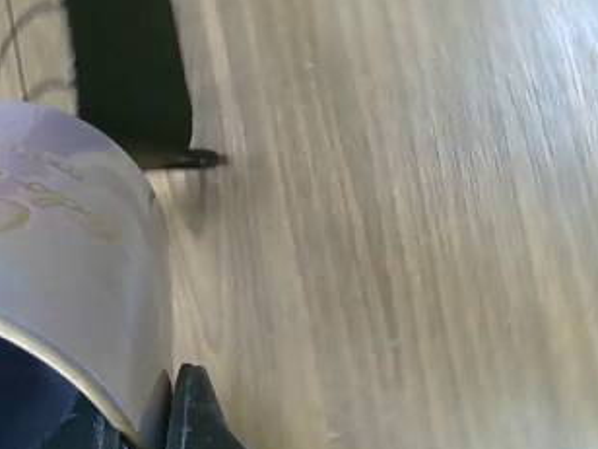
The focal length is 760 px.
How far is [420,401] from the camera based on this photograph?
0.24 m

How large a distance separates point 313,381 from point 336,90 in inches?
3.92

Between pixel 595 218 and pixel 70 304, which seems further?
pixel 595 218

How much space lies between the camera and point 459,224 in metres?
0.24

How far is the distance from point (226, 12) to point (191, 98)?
34 mm

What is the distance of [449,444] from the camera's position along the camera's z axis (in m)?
0.24

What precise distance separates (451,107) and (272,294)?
0.09 metres

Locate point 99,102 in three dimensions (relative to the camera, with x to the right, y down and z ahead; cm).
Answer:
(-6.3, -3.8, 23.6)

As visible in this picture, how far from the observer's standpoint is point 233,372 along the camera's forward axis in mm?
286

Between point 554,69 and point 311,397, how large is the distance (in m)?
0.13

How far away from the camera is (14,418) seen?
0.16 meters

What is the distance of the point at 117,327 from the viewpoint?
0.372 ft

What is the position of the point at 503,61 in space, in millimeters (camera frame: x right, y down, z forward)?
(58, -46, 232)

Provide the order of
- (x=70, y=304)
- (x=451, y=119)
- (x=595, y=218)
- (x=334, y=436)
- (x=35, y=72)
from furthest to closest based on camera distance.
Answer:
1. (x=35, y=72)
2. (x=334, y=436)
3. (x=451, y=119)
4. (x=595, y=218)
5. (x=70, y=304)

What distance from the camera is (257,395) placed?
280mm

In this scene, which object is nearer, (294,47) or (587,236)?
(587,236)

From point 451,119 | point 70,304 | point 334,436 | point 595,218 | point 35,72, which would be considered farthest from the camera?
point 35,72

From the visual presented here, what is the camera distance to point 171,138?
0.871ft

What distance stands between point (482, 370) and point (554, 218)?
4.9 centimetres

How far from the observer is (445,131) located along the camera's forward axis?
24.1 centimetres

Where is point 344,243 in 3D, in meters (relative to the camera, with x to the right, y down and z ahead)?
(0.015, 0.007, 0.260)

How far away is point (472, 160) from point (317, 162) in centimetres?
5.4

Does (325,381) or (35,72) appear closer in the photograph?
(325,381)
